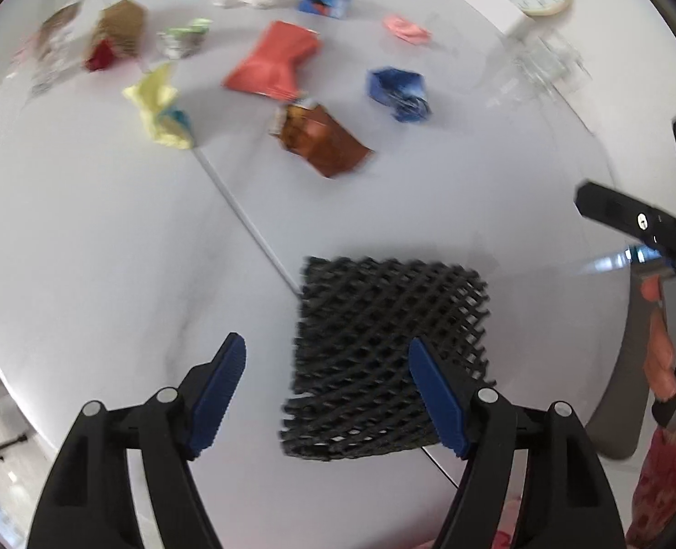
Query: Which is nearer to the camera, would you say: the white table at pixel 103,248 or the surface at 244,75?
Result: Pretty sure it's the white table at pixel 103,248.
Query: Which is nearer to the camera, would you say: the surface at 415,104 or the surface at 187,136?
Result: Pretty sure it's the surface at 187,136.
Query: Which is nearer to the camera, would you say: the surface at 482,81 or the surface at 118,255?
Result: Pretty sure it's the surface at 118,255.
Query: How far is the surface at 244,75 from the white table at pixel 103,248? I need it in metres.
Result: roughly 0.148 m
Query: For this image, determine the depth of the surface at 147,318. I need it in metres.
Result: The camera is 0.126 m from the surface at 147,318.
